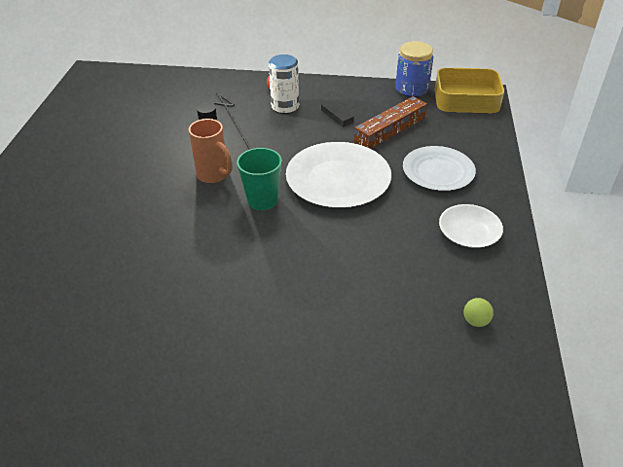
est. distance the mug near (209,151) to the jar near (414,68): 55 centimetres
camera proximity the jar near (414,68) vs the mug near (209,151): The mug
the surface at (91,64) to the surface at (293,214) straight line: 81 centimetres
